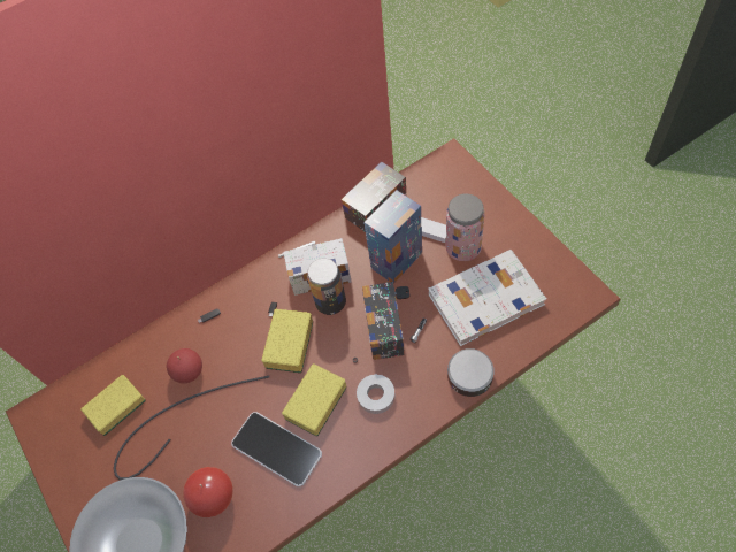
Query: Range to the jar near (465, 227), in cm? No need to be exact. Don't use digits.
Result: One hundred thirty-nine centimetres
Query: If you measured from the camera, would the point at (735, 450) or the phone near (277, 449) be closer?
Result: The phone near (277, 449)
Query: Do you think the sponge near (314, 399) or the point at (48, 541) is closer to the camera?
Result: The sponge near (314, 399)
Query: Is the point at (296, 421) nearer the camera than the point at (599, 148) is?
Result: Yes
Query: Can you measure the phone near (277, 449) to the sponge near (314, 399), in cm? No need to be exact. Don't use digits.
Result: Eleven centimetres
